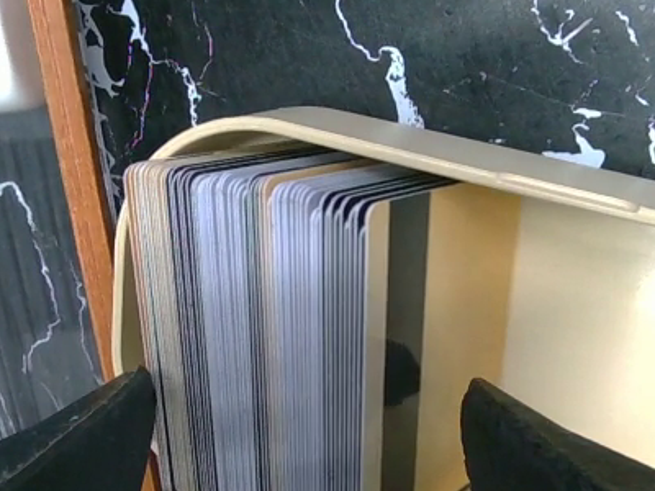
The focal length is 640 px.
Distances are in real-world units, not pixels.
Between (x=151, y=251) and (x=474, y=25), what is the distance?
0.301 feet

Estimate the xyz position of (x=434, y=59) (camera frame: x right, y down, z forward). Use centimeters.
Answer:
(2.6, -4.5, 16.2)

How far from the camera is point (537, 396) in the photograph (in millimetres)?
171

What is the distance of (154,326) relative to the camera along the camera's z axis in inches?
5.47

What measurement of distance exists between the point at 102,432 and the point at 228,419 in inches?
1.33

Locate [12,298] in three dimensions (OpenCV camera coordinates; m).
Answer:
(-0.114, 0.019, 0.229)

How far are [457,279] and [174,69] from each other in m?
0.100

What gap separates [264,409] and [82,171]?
83 mm

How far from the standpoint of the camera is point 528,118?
15.9 cm

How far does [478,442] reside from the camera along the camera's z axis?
0.427 ft

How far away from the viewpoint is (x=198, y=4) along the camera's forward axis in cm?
17.7

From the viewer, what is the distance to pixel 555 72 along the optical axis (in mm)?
154

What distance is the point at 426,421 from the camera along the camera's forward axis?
14.4 cm

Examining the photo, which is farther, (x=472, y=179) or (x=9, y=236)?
(x=9, y=236)

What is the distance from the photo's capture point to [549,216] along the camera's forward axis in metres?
0.159

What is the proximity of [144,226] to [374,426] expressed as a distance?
62 millimetres

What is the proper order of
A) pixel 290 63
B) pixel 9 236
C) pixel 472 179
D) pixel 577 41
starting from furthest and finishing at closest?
pixel 9 236
pixel 290 63
pixel 577 41
pixel 472 179

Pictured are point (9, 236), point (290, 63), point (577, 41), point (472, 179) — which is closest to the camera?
point (472, 179)

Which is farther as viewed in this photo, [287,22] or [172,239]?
[287,22]

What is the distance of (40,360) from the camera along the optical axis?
23.3cm

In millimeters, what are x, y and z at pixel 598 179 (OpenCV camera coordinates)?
(56, -13, 135)

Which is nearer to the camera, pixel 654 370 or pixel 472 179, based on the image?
pixel 472 179

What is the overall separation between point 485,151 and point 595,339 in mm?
58
